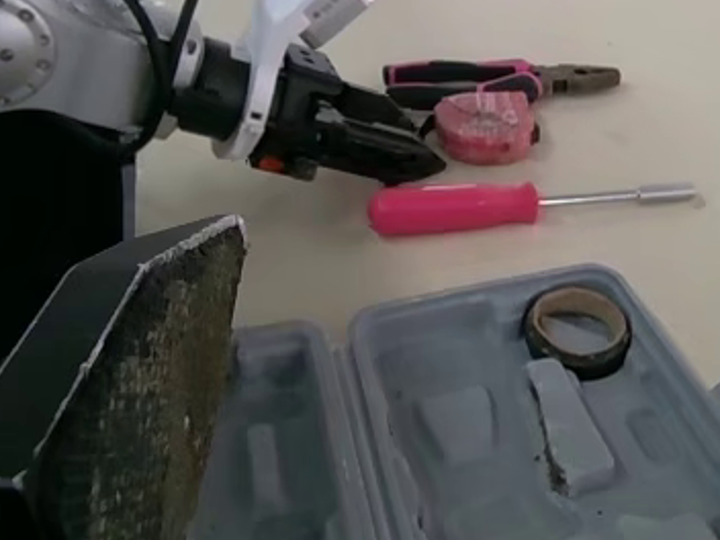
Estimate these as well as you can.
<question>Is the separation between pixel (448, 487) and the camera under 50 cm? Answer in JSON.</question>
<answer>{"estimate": true}</answer>
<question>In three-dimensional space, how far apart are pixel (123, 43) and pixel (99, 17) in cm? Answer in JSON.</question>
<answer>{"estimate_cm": 1.5}</answer>
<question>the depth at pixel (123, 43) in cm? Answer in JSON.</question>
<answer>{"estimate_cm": 35.4}</answer>
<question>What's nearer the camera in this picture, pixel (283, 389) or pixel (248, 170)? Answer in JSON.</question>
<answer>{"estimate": "pixel (283, 389)"}</answer>
